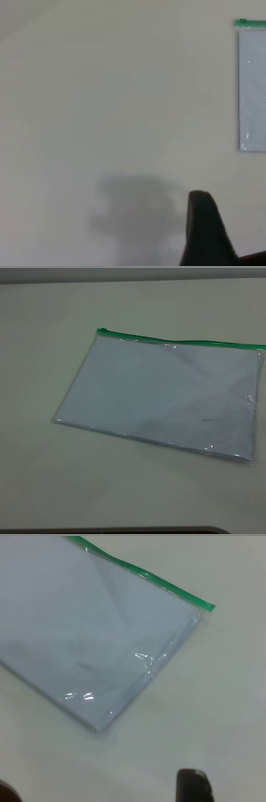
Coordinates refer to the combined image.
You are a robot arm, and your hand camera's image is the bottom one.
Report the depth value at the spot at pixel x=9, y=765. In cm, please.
46.8

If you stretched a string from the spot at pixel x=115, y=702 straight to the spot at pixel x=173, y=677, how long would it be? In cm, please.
8.1

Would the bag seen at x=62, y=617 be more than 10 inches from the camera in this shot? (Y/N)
Y

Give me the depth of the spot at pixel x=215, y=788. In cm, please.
47.9

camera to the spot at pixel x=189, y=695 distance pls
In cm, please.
53.5

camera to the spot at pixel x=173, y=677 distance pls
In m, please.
0.546

